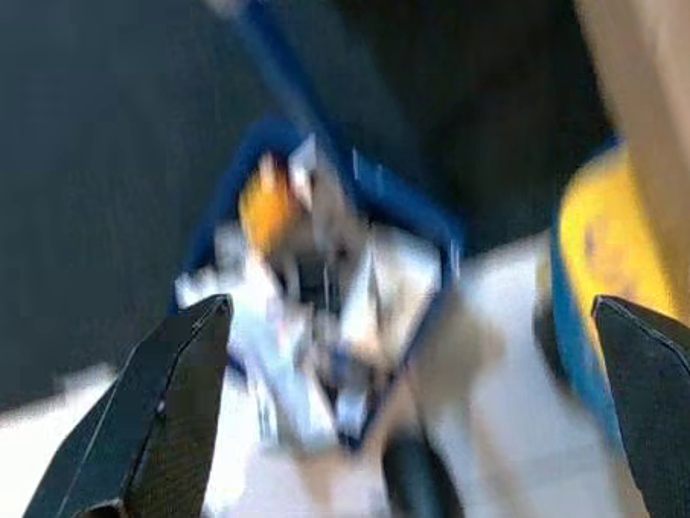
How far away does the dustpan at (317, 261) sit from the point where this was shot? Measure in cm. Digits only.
62.7
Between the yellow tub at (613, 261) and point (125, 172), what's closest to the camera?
yellow tub at (613, 261)
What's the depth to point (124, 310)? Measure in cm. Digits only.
72.3
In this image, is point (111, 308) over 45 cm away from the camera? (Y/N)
Y.
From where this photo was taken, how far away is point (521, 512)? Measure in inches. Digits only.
24.9
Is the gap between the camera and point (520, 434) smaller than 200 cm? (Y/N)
Y.
